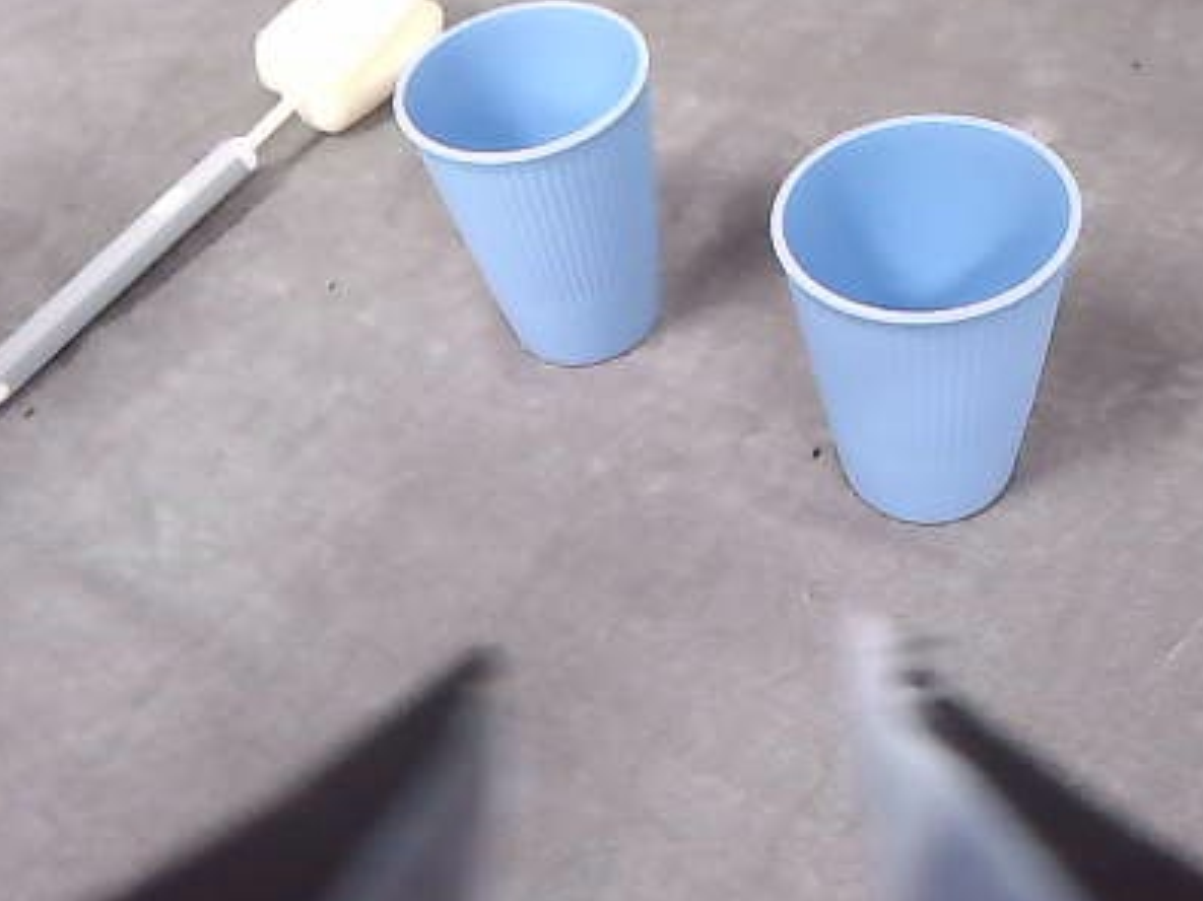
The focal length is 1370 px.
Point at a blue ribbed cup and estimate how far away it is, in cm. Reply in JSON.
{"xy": [528, 105], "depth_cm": 47.8}
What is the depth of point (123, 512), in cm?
48.7
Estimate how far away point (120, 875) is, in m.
0.397
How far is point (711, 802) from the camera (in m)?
0.385
